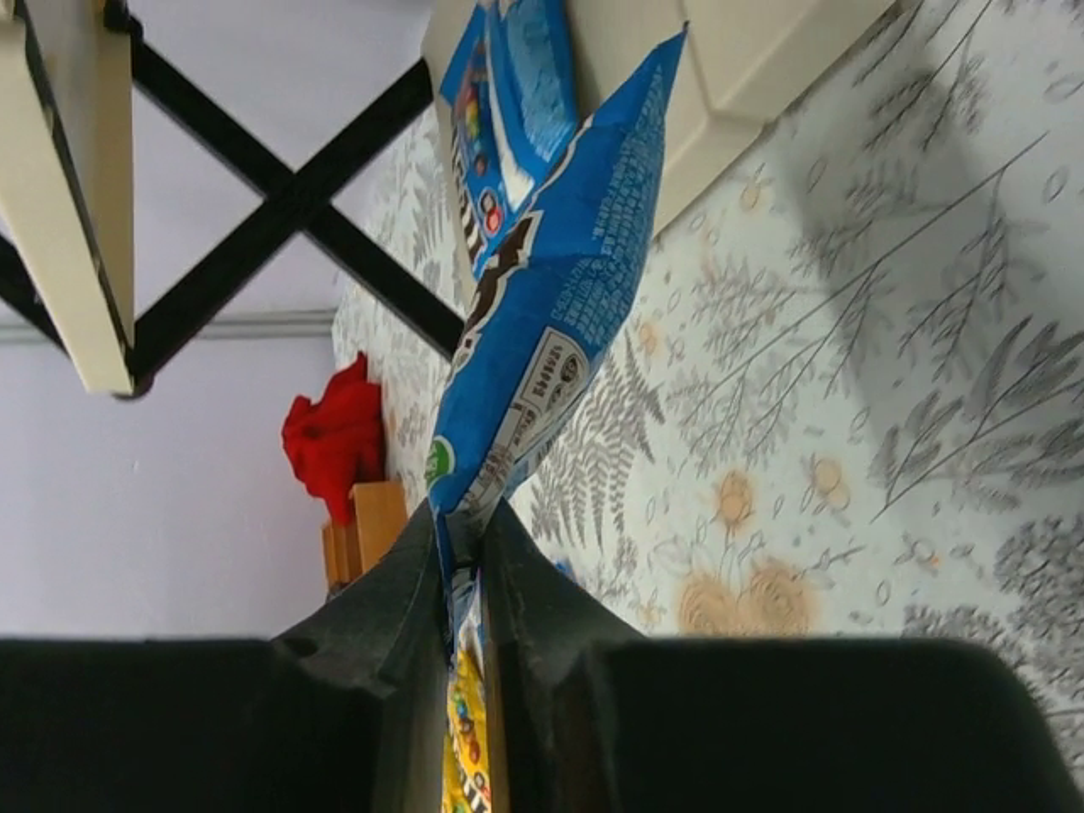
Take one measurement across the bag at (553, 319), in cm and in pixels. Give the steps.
Physical size ≈ 2.8 cm
Edges: (481, 279), (607, 349)
Size in pixels = √((607 - 481)² + (349 - 279)²) = 144 px
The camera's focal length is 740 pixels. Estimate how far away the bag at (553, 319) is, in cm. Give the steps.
Distance from the camera = focal length · physical size / size in pixels = 740 · 2.8 / 144 = 14.4 cm
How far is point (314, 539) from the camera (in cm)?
101.0
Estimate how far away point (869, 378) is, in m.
0.208
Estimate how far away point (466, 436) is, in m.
0.129
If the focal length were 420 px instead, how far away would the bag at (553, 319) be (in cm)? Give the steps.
Distance from the camera = focal length · physical size / size in pixels = 420 · 2.8 / 144 = 8.2 cm
